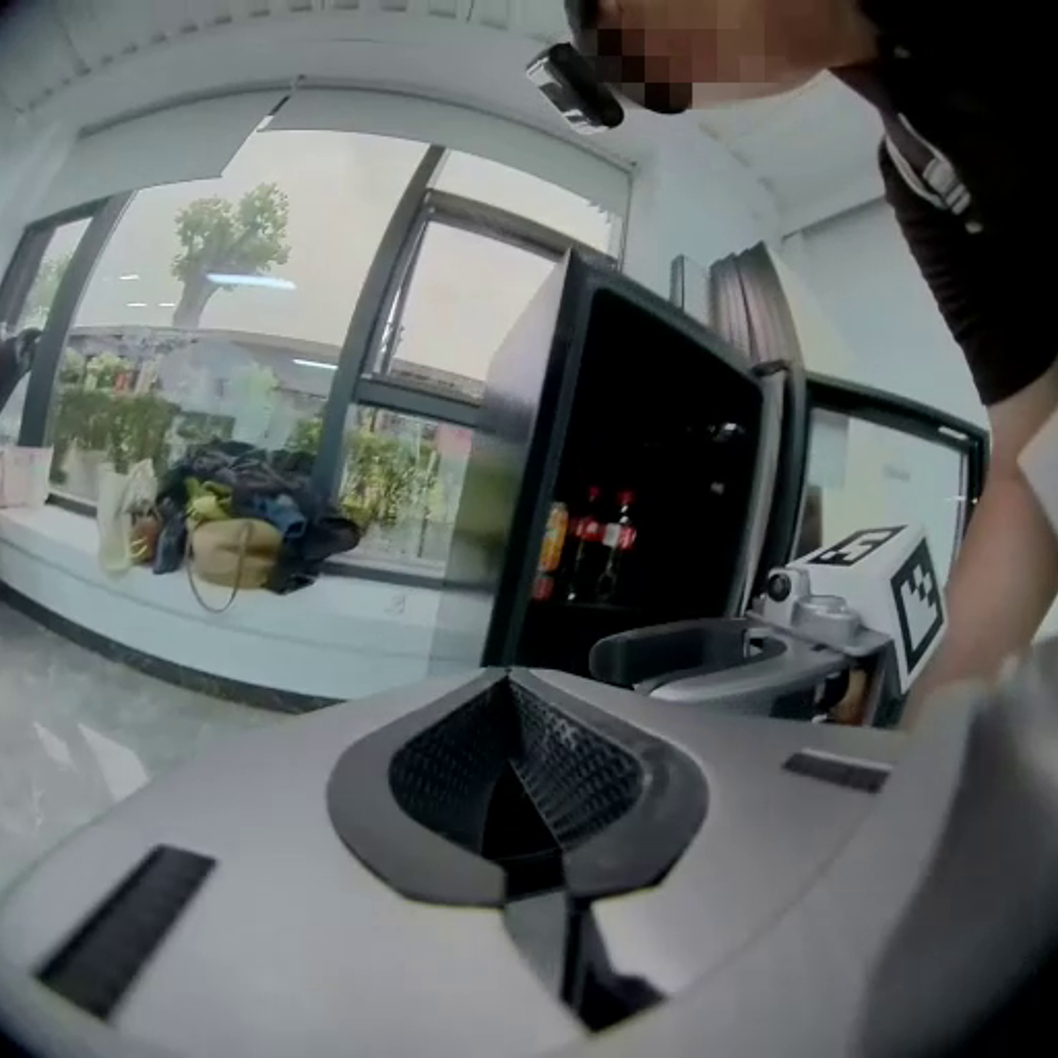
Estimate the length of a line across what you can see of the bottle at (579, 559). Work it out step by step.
True span ≈ 21.2 cm
Edges: (572, 602), (592, 486)
Span in the image = √((592 − 572)² + (602 − 486)²) = 118 px
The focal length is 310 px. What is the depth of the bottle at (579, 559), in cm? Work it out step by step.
Distance from the camera = focal length × true span ÷ span in the image = 310 × 21.2 ÷ 118 = 55.7 cm
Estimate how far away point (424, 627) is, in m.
0.844
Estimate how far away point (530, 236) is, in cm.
100.9
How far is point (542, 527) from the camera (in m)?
0.289
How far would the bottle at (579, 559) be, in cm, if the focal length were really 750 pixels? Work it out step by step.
Distance from the camera = focal length × true span ÷ span in the image = 750 × 21.2 ÷ 118 = 134.7 cm
